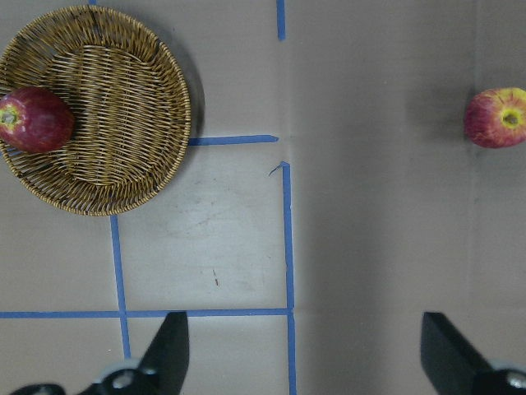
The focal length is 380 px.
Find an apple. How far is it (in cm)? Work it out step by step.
Pixel: (37, 121)
Endpoints: (37, 86), (37, 152)
Size in the image = 152 - 86 = 66 px
Actual size: about 7.7 cm
Distance from the camera = focal length * actual size / size in the image = 380 * 7.7 / 66 = 44.3 cm
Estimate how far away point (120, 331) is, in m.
0.547
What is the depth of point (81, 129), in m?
0.497
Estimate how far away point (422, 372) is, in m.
0.533
